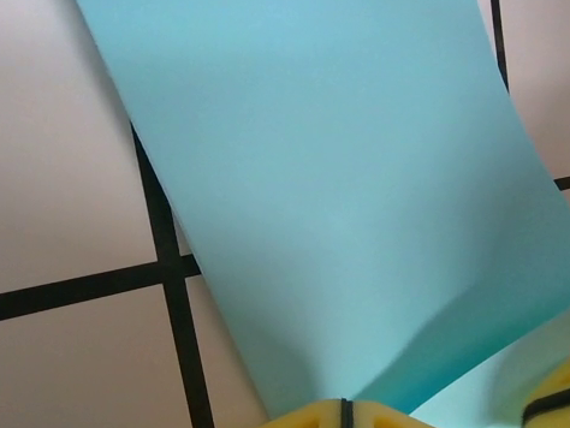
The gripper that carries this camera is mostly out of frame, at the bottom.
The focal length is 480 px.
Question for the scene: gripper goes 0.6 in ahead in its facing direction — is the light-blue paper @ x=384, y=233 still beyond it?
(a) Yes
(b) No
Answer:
a
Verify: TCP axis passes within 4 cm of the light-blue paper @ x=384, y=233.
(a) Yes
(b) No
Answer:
a
